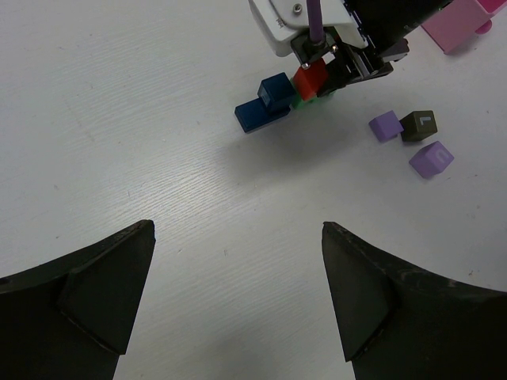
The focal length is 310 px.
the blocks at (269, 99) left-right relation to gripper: Right
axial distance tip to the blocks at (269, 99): 21.2 centimeters
